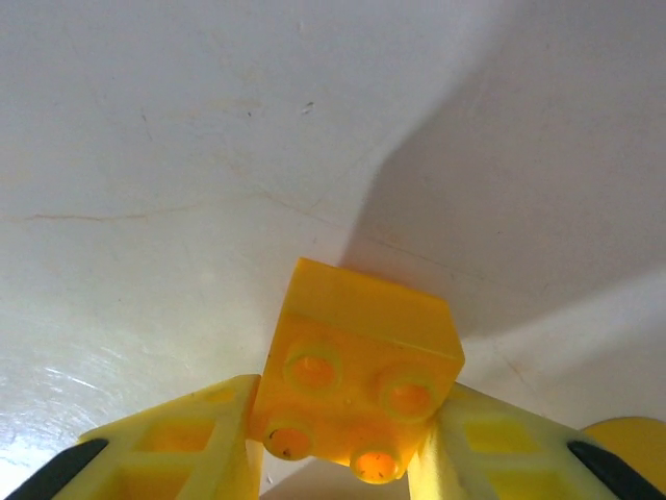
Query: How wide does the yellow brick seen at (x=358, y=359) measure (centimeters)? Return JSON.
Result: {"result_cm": 3.2}
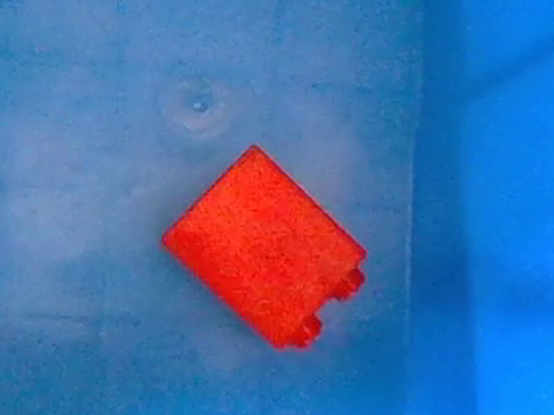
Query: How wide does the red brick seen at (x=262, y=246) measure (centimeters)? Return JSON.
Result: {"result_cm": 3.9}
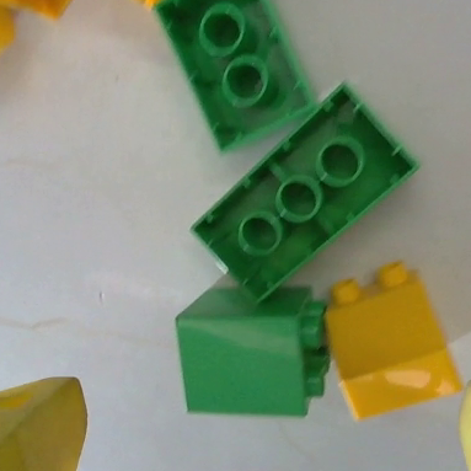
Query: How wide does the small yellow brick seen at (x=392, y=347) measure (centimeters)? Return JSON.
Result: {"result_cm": 3.1}
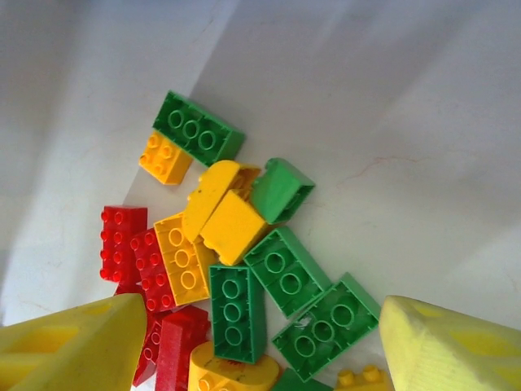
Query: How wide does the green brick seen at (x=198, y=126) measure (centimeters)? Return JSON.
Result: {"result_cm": 3.2}
